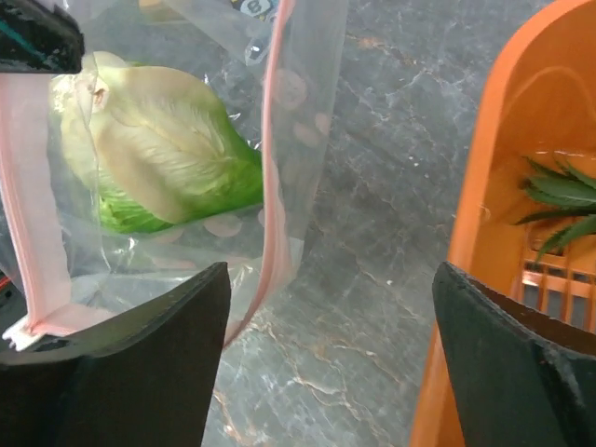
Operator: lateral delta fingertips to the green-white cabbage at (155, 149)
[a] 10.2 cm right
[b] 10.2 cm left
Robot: b
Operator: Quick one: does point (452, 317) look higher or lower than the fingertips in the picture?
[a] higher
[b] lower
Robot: b
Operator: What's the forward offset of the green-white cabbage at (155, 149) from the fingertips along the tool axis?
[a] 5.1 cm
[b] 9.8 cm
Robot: b
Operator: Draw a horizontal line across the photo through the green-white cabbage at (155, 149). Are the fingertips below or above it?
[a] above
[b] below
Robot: b
